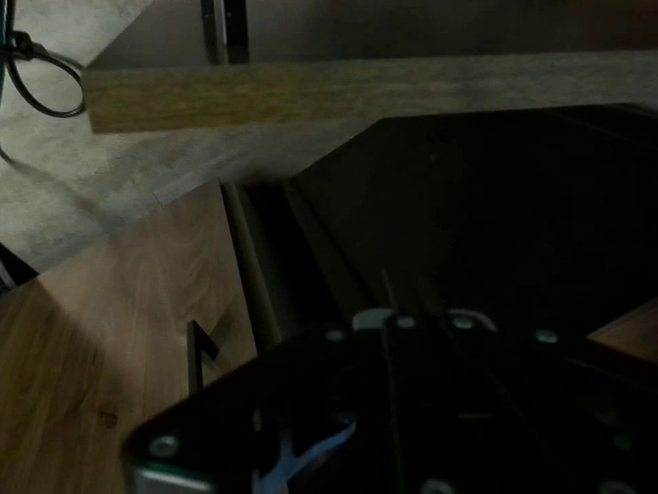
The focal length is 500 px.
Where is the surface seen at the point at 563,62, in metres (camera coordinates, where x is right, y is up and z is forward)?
(0.084, 0.066, 0.184)

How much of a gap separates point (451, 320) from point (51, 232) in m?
1.026

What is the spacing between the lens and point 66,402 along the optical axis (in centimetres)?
55.1

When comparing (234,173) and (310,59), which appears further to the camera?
(234,173)

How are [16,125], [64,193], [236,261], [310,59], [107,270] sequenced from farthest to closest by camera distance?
[64,193], [16,125], [107,270], [236,261], [310,59]

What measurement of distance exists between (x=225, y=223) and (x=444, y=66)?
0.599 metres

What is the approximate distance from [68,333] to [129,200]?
1.230ft

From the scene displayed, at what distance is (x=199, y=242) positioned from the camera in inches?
28.62

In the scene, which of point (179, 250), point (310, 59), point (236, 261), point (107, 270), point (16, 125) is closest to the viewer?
point (310, 59)

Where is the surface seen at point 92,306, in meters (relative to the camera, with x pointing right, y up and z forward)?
(-0.341, -0.085, 0.713)

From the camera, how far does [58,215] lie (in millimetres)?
964

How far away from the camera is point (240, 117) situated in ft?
0.547

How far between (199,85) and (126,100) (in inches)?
0.90

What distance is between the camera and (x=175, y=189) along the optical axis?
3.281ft

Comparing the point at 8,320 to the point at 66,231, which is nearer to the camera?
the point at 8,320

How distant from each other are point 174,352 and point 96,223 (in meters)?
0.565

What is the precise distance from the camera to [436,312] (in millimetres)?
137

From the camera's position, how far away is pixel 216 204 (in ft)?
2.659

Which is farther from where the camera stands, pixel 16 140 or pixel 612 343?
pixel 16 140

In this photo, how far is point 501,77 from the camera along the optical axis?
18.2cm

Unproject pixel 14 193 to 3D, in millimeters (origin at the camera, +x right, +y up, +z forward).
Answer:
(-589, 100, 923)

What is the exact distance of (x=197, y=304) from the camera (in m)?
0.594

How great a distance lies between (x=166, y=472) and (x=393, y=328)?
0.065m
